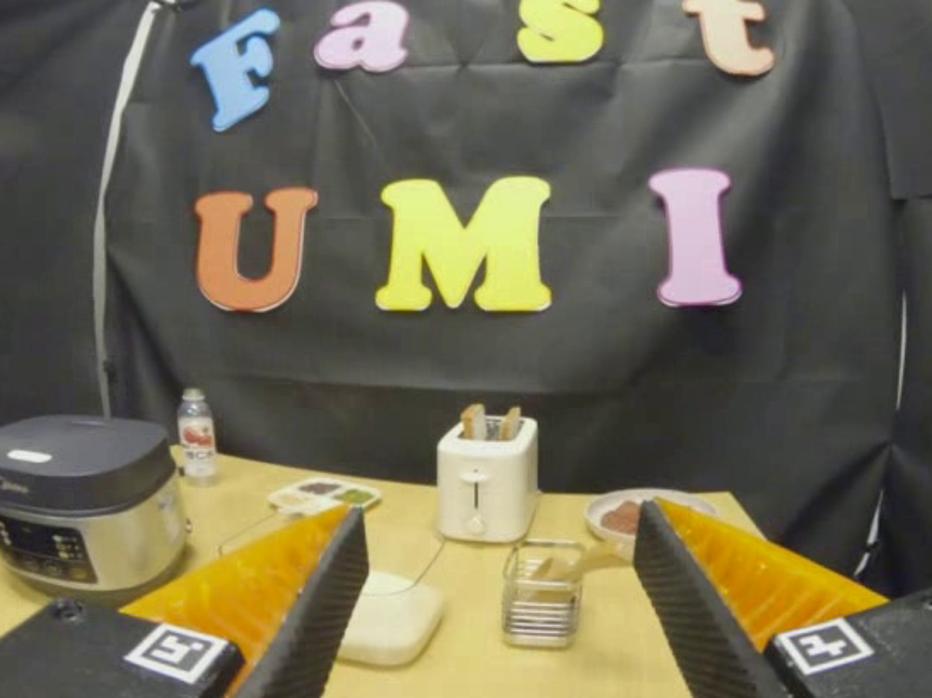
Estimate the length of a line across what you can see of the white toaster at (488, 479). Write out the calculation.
Actual span ≈ 13.4 cm
Edges: (437, 479), (536, 479)
Apparent span = 536 − 437 = 99 px
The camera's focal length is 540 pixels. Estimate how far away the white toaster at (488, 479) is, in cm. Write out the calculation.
Distance = focal length × actual span ÷ apparent span = 540 × 13.4 ÷ 99 = 73.1 cm
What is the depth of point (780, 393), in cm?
93.3
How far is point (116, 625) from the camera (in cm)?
6.1
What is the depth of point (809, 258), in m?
0.95
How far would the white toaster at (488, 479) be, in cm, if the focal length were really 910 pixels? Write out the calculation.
Distance = focal length × actual span ÷ apparent span = 910 × 13.4 ÷ 99 = 123.2 cm
